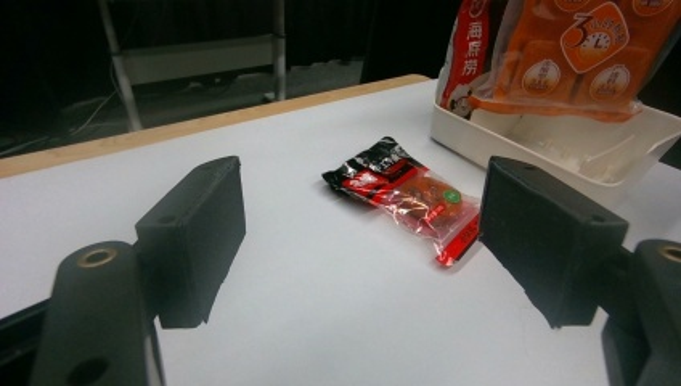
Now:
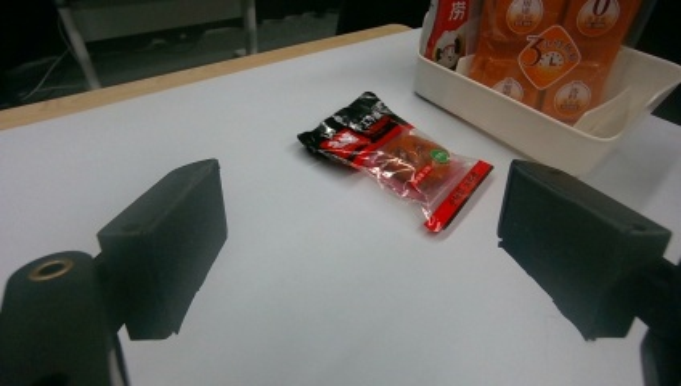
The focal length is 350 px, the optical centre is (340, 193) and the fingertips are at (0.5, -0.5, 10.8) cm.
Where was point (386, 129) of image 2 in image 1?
[403, 171]
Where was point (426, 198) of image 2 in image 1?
[438, 235]
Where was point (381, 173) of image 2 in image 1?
[397, 210]
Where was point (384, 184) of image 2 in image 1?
[400, 220]
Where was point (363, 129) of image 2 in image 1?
[382, 170]
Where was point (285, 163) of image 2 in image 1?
[309, 199]
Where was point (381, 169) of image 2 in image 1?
[397, 207]
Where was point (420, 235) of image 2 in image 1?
[431, 268]
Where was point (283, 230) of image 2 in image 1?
[305, 258]
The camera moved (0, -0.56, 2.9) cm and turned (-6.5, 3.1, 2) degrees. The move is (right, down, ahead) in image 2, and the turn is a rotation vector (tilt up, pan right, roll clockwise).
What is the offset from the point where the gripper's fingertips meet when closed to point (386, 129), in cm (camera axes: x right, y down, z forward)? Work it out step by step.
In image 1: (403, 171)
Lens distortion: small
Without the rotation = (403, 171) rotated by (6.5, -3.1, -2) degrees = (383, 129)
Shift in x = 383 - 386 = -3 px, too small to triangulate
Depth by eye ~ 34.7 cm
Right of the camera = (x - centre x) * depth / focal length = (386 - 340) * 34.7 / 350 = 4.6 cm
Down from the camera = (y - centre y) * depth / focal length = (129 - 193) * 34.7 / 350 = -6.3 cm
Offset = (right, down, depth) - fingertips = (4.6, -6.3, 34.7) - (0.5, -0.5, 10.8) = (4.1, -5.8, 23.9) cm
Between the fingers? no
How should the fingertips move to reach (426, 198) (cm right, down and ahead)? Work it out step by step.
In image 1: (438, 235)
Lens distortion: small
Without the rotation = (438, 235) rotated by (6.5, -3.1, -2) degrees = (418, 192)
Shift in x = 418 - 426 = -8 px, too small to triangulate
Depth by eye ~ 28.6 cm
Right of the camera = (x - centre x) * depth / focal length = (426 - 340) * 28.6 / 350 = 7.0 cm
Down from the camera = (y - centre y) * depth / focal length = (198 - 193) * 28.6 / 350 = 0.4 cm
Offset = (right, down, depth) - fingertips = (7.0, 0.4, 28.6) - (0.5, -0.5, 10.8) = (6.5, 0.9, 17.8) cm
Between the fingers? no
